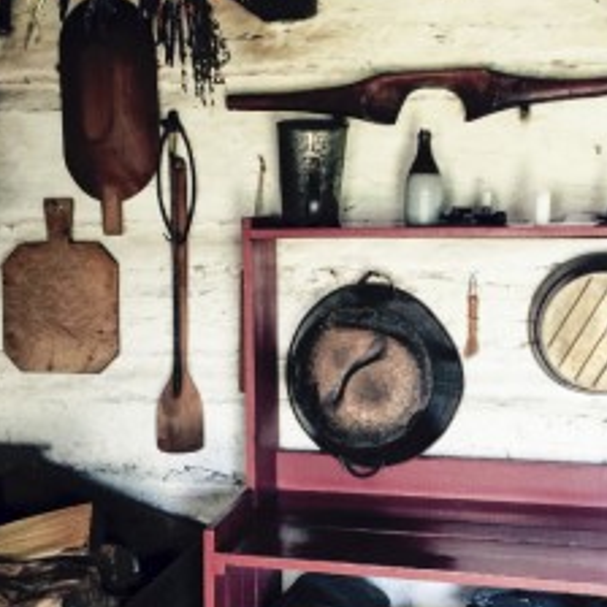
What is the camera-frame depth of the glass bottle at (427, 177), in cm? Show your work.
Opposite edges: (424, 128), (424, 226)
True size across the view ≈ 27.5 cm
Size in pixels = 226 − 128 = 98 px
Focal length ≈ 1030 px
Depth = focal length × true size / size in pixels = 1030 × 27.5 / 98 = 289.0 cm
